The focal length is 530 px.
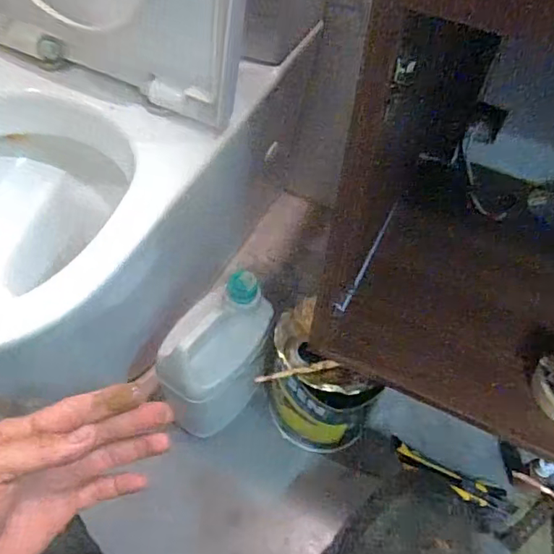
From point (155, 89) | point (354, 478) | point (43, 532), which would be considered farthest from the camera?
point (354, 478)

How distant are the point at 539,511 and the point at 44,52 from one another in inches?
35.86

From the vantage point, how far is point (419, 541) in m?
0.57

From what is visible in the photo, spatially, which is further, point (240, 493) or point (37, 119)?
point (240, 493)

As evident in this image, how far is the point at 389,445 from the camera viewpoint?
2.632ft

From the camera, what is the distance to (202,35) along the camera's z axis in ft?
1.81

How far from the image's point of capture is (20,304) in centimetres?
73.0

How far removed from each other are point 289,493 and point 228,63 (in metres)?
0.60

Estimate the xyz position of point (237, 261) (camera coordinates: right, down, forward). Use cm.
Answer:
(-7.3, -2.9, 98.2)

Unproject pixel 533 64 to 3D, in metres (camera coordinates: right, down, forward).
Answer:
(0.348, -0.288, 0.723)

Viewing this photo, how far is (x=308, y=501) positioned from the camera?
78.5 cm

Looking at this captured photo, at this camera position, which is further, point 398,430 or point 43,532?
point 398,430

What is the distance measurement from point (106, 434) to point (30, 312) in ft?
1.53

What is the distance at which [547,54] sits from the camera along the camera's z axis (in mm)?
707

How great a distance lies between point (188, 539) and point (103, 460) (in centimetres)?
49.3

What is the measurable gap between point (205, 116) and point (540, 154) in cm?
48.0

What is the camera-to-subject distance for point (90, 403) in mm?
336

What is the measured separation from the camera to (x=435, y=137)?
79.5 cm

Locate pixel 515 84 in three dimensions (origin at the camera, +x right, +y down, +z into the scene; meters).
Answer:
(0.334, -0.269, 0.746)

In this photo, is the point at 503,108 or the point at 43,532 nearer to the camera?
the point at 43,532

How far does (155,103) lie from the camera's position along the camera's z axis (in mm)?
632

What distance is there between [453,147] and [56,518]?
696mm

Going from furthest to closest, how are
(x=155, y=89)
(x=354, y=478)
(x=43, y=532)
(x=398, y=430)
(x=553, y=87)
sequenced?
(x=398, y=430), (x=354, y=478), (x=553, y=87), (x=155, y=89), (x=43, y=532)
